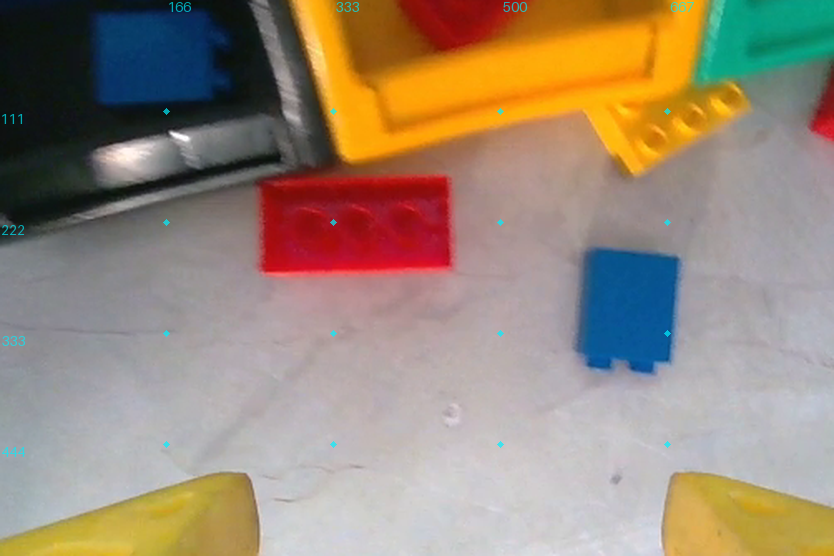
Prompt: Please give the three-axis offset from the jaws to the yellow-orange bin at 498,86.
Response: 1.3 cm right / 3.2 cm up / 14.1 cm forward

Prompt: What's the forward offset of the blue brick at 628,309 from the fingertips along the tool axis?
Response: 13.1 cm

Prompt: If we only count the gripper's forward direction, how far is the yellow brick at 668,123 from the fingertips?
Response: 15.9 cm

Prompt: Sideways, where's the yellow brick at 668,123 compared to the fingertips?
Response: 7.4 cm right

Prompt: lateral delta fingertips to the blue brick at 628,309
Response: 6.0 cm right

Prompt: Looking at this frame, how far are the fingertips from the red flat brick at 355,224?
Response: 13.9 cm

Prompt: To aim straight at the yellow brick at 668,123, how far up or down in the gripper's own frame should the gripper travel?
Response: 1.6 cm up

